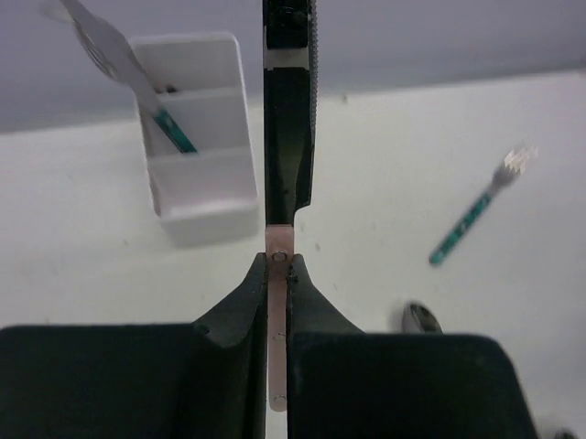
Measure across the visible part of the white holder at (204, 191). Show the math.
Actual span: about 19.3 cm
Edges: (182, 35), (209, 242)
Span in the image = sqrt((209 - 182)^2 + (242 - 35)^2) = 209 px
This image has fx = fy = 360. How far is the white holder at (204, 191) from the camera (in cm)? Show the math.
Distance from the camera = focal length * actual span / span in the image = 360 * 19.3 / 209 = 33.2 cm
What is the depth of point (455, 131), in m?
0.47
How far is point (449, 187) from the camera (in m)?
0.43
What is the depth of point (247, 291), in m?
0.11
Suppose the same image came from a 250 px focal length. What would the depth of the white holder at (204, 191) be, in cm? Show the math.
Distance from the camera = focal length * actual span / span in the image = 250 * 19.3 / 209 = 23.1 cm
